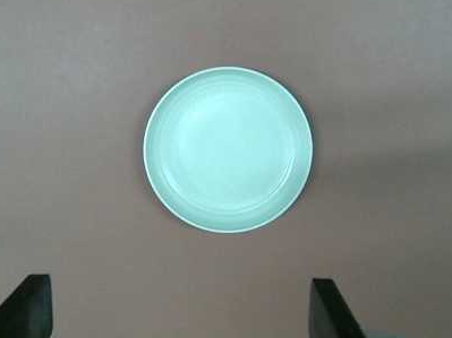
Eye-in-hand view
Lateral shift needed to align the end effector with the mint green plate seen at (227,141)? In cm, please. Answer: 3.1 centimeters right.
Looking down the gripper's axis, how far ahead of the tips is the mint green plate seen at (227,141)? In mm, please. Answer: 380 millimeters.
